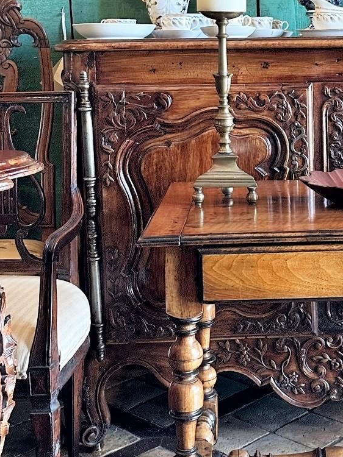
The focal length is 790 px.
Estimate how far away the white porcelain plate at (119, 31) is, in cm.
257.8
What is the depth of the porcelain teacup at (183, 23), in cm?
259.8
